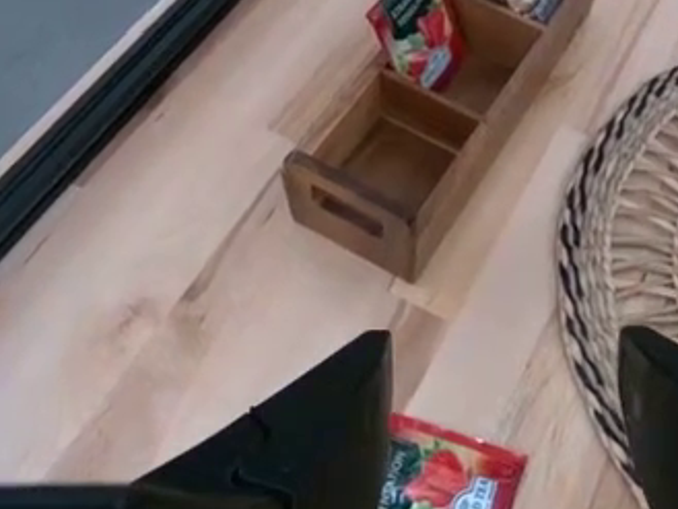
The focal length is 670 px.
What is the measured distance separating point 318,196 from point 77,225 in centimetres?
13.7

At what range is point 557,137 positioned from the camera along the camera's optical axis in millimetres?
391

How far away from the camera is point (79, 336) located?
0.356 metres

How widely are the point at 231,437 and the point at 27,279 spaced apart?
334 millimetres

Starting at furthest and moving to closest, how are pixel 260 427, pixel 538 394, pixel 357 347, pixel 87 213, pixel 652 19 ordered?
pixel 652 19
pixel 87 213
pixel 538 394
pixel 357 347
pixel 260 427

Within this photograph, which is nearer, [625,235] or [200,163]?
[625,235]

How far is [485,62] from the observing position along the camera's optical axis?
401mm

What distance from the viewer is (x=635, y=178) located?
370mm

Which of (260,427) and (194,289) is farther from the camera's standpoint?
(194,289)

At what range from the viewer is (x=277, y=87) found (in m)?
0.421

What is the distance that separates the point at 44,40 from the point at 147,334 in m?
1.449

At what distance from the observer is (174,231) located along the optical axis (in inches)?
14.96

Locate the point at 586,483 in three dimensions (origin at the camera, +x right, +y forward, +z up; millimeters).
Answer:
(117, 302, -109)

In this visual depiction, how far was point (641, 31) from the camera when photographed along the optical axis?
424 mm

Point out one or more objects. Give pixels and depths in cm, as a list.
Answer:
- small tray (402, 178): 37.7 cm
- tea sachets (446, 501): 30.2 cm

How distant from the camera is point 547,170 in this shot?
38.1 centimetres

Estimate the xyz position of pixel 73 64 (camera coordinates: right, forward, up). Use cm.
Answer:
(-56.9, 155.7, 41.4)

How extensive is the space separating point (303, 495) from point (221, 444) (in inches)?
0.45
